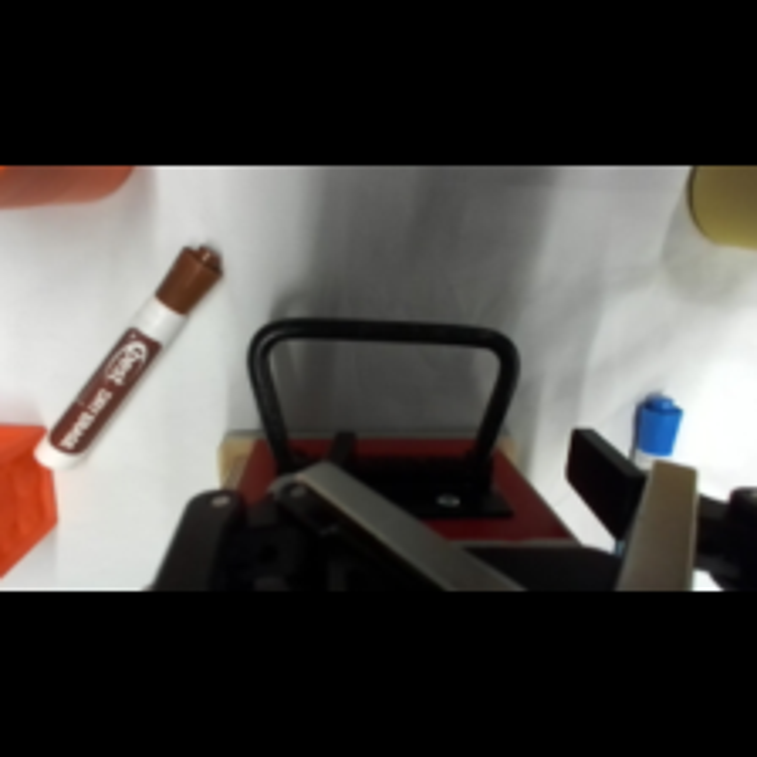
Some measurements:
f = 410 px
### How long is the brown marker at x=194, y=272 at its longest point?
About 0.125 m

